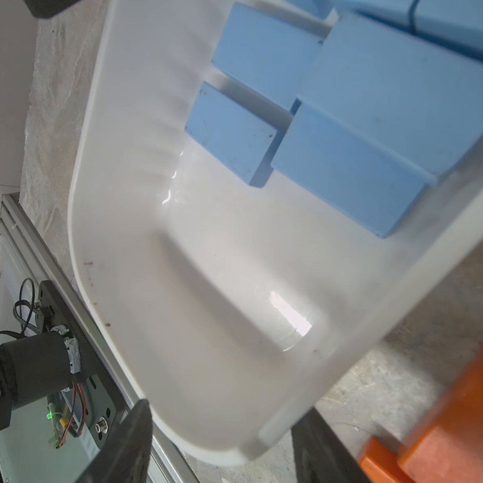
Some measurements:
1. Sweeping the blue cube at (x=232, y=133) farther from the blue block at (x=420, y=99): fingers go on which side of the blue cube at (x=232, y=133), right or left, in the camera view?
right
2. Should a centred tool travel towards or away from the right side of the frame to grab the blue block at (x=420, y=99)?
towards
